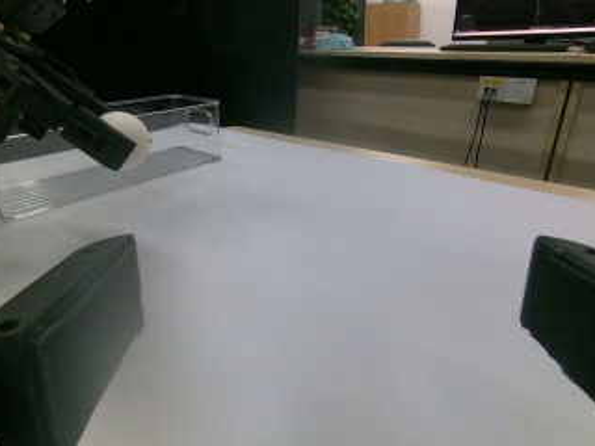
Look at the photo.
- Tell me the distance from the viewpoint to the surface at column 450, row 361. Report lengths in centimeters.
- 20.0 centimeters
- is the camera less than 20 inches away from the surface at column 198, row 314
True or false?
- True
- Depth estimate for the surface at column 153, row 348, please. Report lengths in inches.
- 8.3 inches
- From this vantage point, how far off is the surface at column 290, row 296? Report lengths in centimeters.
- 25.1 centimeters
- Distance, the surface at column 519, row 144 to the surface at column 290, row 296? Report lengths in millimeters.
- 1436 millimeters
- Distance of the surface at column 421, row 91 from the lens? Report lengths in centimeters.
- 155.6 centimeters
